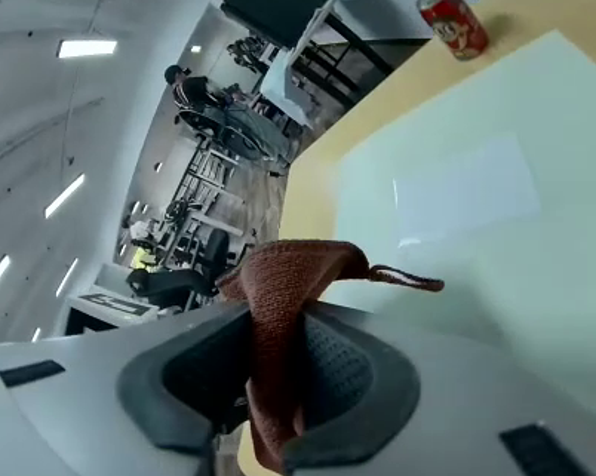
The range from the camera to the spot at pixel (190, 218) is 2.56 metres.
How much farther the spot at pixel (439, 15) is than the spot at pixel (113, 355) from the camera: 0.09 metres.
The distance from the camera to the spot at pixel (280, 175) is 2.55 metres.
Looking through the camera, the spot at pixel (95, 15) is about 1.36 metres away.
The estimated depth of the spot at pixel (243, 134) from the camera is 2.14 metres.
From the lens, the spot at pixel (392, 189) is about 0.18 metres away.
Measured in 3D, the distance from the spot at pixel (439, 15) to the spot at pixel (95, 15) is 4.18 metres.
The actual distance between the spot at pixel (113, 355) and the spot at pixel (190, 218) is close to 2.82 metres.
